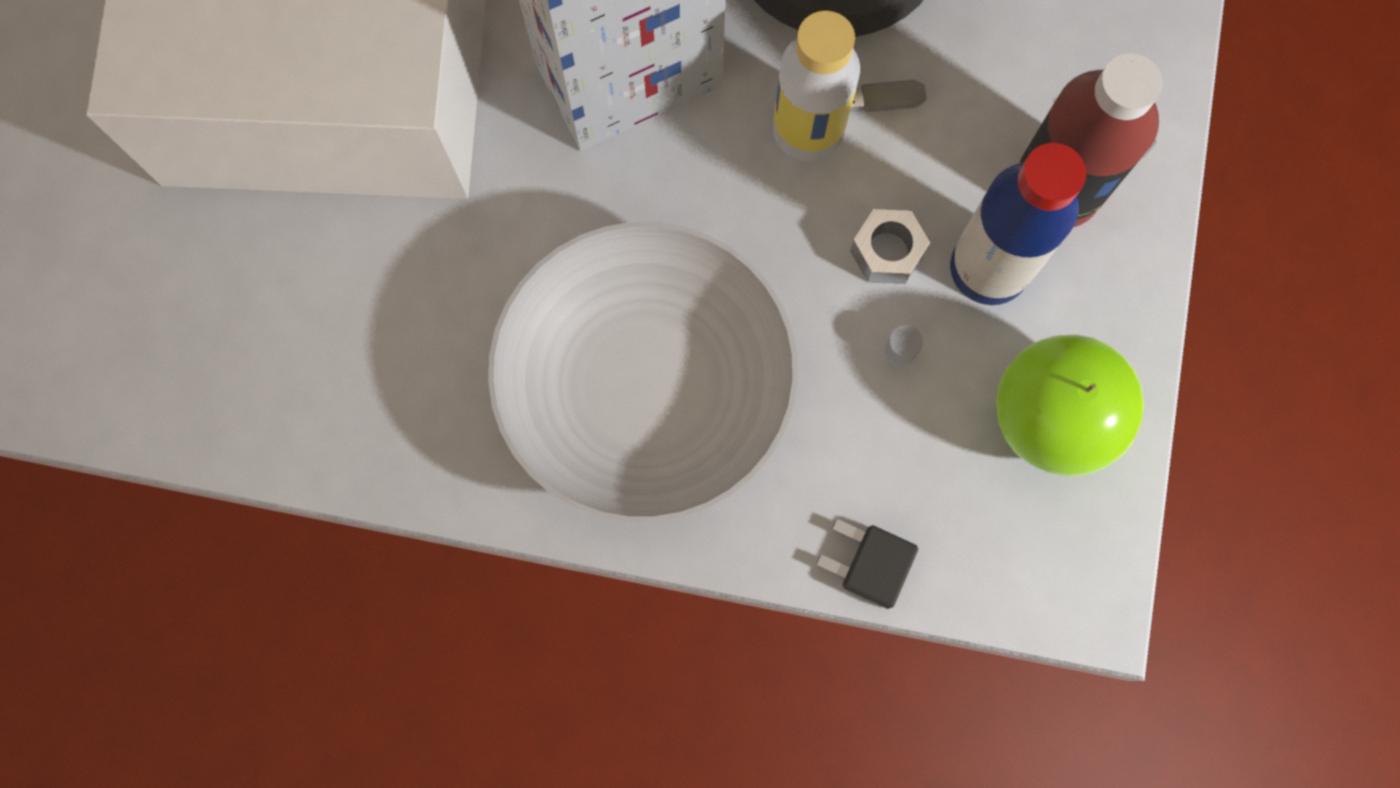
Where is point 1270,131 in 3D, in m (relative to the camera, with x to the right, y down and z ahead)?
(0.764, -0.352, 1.730)

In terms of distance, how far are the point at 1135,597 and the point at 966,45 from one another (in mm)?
348

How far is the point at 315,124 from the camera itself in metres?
0.68

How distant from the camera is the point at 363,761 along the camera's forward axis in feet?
5.07

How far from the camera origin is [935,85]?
79.5 centimetres

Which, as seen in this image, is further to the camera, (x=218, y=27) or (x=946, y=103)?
(x=946, y=103)

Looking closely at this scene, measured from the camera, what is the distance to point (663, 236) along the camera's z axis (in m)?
0.74

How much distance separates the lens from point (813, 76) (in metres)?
0.69

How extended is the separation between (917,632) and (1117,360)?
0.605 feet

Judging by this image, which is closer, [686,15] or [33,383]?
[686,15]

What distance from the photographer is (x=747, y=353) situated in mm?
743

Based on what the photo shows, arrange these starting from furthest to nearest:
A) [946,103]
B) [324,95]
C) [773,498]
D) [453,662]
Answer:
[453,662], [946,103], [773,498], [324,95]

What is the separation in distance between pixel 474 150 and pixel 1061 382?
37.2 cm

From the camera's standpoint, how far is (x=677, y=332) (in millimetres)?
755

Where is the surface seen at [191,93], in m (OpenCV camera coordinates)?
(-0.270, -0.159, 0.685)

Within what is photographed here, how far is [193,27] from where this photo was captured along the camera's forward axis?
693mm

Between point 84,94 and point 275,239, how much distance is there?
15.6cm
